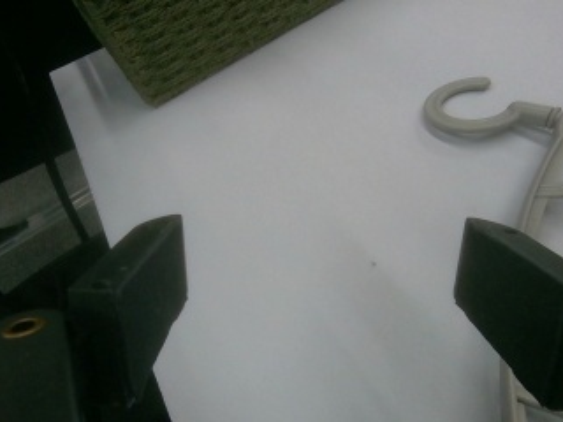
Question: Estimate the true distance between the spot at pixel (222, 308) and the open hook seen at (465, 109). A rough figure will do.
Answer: 0.21 m

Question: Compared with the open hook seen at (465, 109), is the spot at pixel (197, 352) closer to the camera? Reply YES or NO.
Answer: YES

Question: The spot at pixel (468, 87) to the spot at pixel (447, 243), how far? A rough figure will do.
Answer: 0.13 m

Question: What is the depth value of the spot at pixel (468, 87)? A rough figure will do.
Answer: 0.27 m

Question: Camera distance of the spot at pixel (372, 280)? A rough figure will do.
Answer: 0.20 m

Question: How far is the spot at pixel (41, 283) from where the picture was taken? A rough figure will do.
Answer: 0.36 m

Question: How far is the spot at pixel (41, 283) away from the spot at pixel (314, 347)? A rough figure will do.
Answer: 0.29 m

